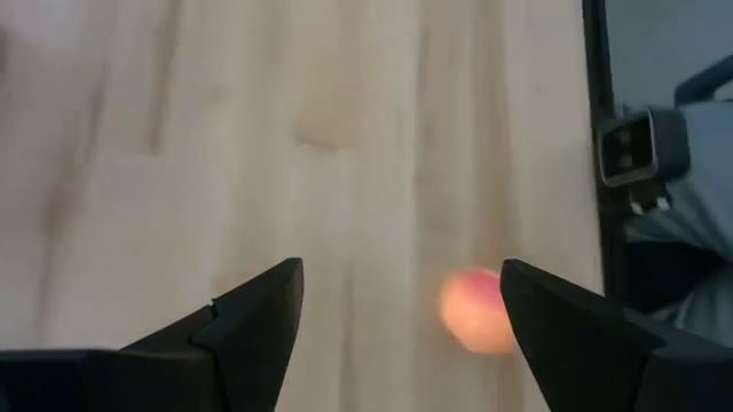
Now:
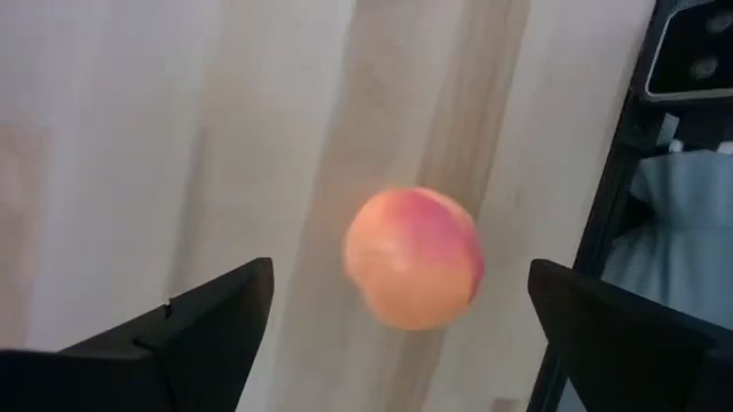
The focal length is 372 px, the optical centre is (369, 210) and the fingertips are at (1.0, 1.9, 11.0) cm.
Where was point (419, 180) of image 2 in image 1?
[476, 260]
